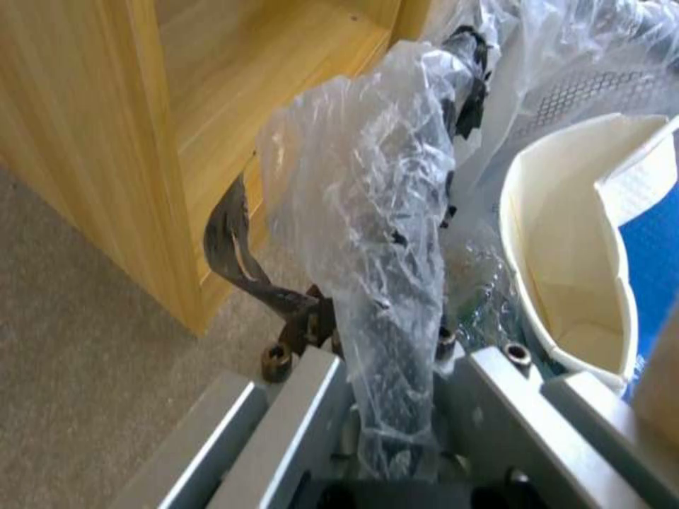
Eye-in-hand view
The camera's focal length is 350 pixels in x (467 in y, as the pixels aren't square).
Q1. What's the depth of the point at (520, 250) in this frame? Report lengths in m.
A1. 0.198 metres

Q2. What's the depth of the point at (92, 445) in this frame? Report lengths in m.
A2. 0.375 metres

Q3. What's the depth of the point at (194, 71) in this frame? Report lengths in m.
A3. 0.524 metres

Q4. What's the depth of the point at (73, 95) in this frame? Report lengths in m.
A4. 0.259 metres

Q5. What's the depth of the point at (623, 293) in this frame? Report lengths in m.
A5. 0.166 metres

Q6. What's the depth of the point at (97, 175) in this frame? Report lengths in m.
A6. 0.322 metres

